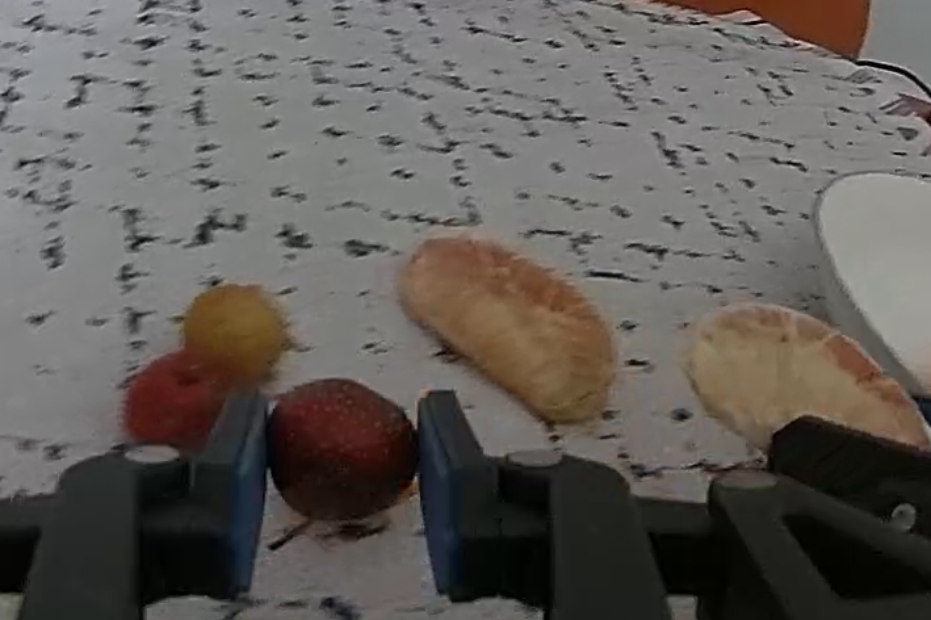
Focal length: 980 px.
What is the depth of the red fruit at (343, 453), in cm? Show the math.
Physical span: about 2.1 cm
Edges: (343, 380), (343, 520)
Span in the image = 520 - 380 = 140 px
Depth = focal length * physical span / span in the image = 980 * 2.1 / 140 = 14.7 cm
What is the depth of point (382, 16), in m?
0.45
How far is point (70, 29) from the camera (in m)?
0.37
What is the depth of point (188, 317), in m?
0.23
